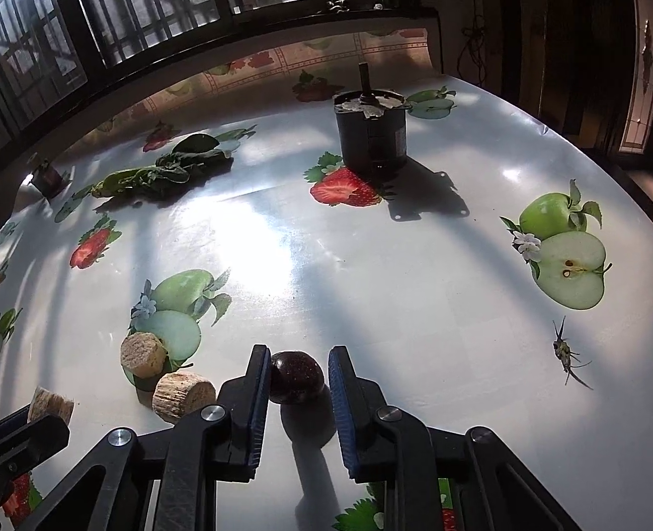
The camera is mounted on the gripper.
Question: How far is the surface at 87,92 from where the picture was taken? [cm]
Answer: Approximately 88.3 cm.

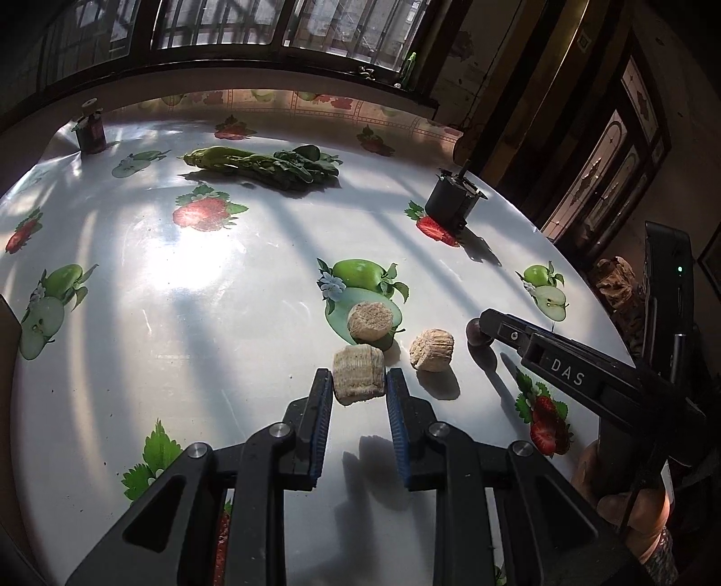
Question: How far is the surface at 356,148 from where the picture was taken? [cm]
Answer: Approximately 43.2 cm.

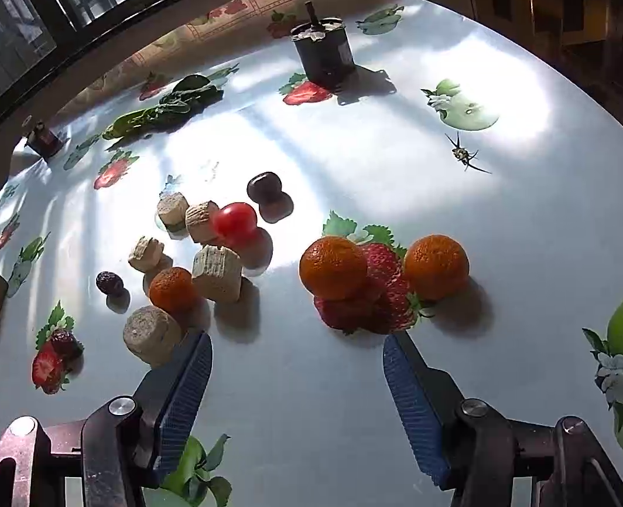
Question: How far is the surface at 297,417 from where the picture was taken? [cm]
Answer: Approximately 16.2 cm.

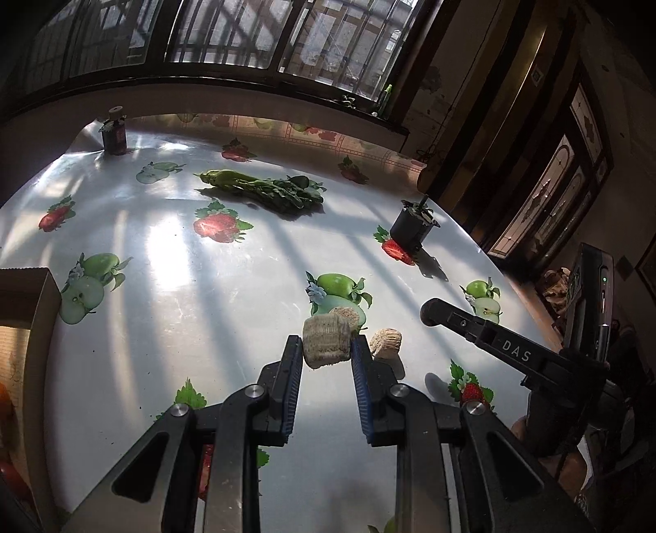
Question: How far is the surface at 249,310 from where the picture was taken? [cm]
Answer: Approximately 21.3 cm.

